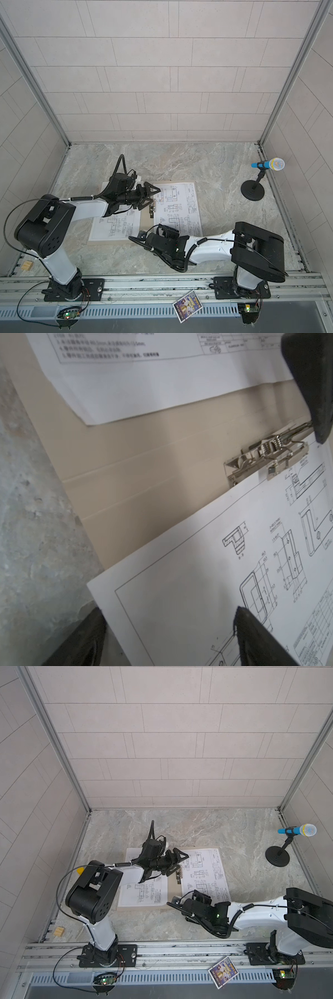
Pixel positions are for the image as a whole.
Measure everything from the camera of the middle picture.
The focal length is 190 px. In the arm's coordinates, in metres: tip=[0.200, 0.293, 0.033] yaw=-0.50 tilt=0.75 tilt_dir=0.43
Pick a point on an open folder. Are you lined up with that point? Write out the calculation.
Open folder: at (142, 477)
Spot straight below the gripper: (152, 602)
Offset right in the picture ≈ -0.008 m
Offset up in the picture ≈ 0.070 m
Picture right, in the arm's axes = (cos(yaw), sin(yaw)) = (cos(-0.50), sin(-0.50)) = (0.878, -0.479)
Picture up, in the arm's axes = (-sin(yaw), cos(yaw)) = (0.479, 0.878)
Move = offset right · picture right + offset up · picture up = -0.008 · (0.878, -0.479) + 0.070 · (0.479, 0.878) = (0.027, 0.065) m
New position = tip + move = (0.200, 0.293) + (0.027, 0.065) = (0.227, 0.358) m
Length of the move = √(0.027² + 0.065²) = 0.070 m
Lined up (within 0.02 m)? 0.070 ≥ 0.02, so no
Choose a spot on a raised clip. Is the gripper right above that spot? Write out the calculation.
Raised clip: at (269, 453)
Spot straight below the gripper: (152, 602)
Offset right in the picture ≈ 0.107 m
Offset up in the picture ≈ 0.103 m
Picture right, in the arm's axes = (cos(yaw), sin(yaw)) = (cos(-0.50), sin(-0.50)) = (0.878, -0.479)
Picture up, in the arm's axes = (-sin(yaw), cos(yaw)) = (0.479, 0.878)
Move = offset right · picture right + offset up · picture up = 0.107 · (0.878, -0.479) + 0.103 · (0.479, 0.878) = (0.143, 0.039) m
New position = tip + move = (0.200, 0.293) + (0.143, 0.039) = (0.343, 0.332) m
Length of the move = √(0.143² + 0.039²) = 0.148 m
Lined up (within 0.02 m)? 0.148 ≥ 0.02, so no
